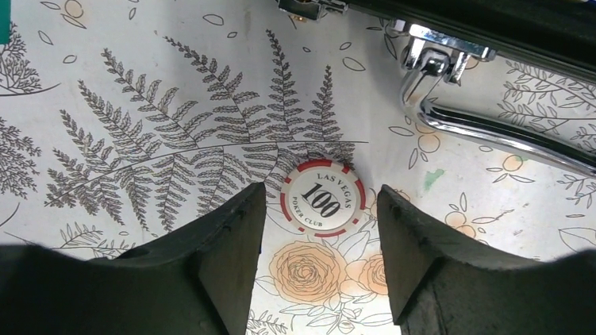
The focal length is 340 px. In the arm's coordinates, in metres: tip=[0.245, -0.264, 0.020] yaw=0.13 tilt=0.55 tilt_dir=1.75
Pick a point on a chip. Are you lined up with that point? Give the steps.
Chip: pixel (323, 199)
Going straight down, the gripper lands at: (319, 180)
Error right in the picture ≈ 0.002 m
Error up in the picture ≈ -0.010 m
Picture right, in the arm's axes = (cos(yaw), sin(yaw)) = (cos(0.13), sin(0.13)) = (0.992, 0.130)
Picture up, in the arm's axes = (-sin(yaw), cos(yaw)) = (-0.130, 0.992)
Move = error right × picture right + error up × picture up = 0.002 × (0.992, 0.130) + (-0.010) × (-0.130, 0.992) = (0.003, -0.010) m
Goal = tip + move = (0.245, -0.264) + (0.003, -0.010) = (0.248, -0.274) m
Length of the move = √(0.003² + (-0.010)²) = 0.010 m
Lined up (within 0.02 m)? 0.010 < 0.02, so yes
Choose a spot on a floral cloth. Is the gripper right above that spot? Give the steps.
Floral cloth: pixel (169, 93)
Going straight down, the gripper lands at: (319, 180)
Error right in the picture ≈ -0.066 m
Error up in the picture ≈ 0.040 m
Picture right, in the arm's axes = (cos(yaw), sin(yaw)) = (cos(0.13), sin(0.13)) = (0.992, 0.130)
Picture up, in the arm's axes = (-sin(yaw), cos(yaw)) = (-0.130, 0.992)
Move = error right × picture right + error up × picture up = -0.066 × (0.992, 0.130) + 0.040 × (-0.130, 0.992) = (-0.071, 0.031) m
Goal = tip + move = (0.245, -0.264) + (-0.071, 0.031) = (0.174, -0.233) m
Length of the move = √((-0.071)² + 0.031²) = 0.077 m
Lined up (within 0.02 m)? 0.077 ≥ 0.02, so no
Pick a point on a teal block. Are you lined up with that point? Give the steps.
Teal block: pixel (3, 9)
Going straight down, the gripper lands at: (319, 180)
Error right in the picture ≈ -0.131 m
Error up in the picture ≈ 0.074 m
Picture right, in the arm's axes = (cos(yaw), sin(yaw)) = (cos(0.13), sin(0.13)) = (0.992, 0.130)
Picture up, in the arm's axes = (-sin(yaw), cos(yaw)) = (-0.130, 0.992)
Move = error right × picture right + error up × picture up = -0.131 × (0.992, 0.130) + 0.074 × (-0.130, 0.992) = (-0.140, 0.056) m
Goal = tip + move = (0.245, -0.264) + (-0.140, 0.056) = (0.105, -0.208) m
Length of the move = √((-0.140)² + 0.056²) = 0.151 m
Lined up (within 0.02 m)? 0.151 ≥ 0.02, so no
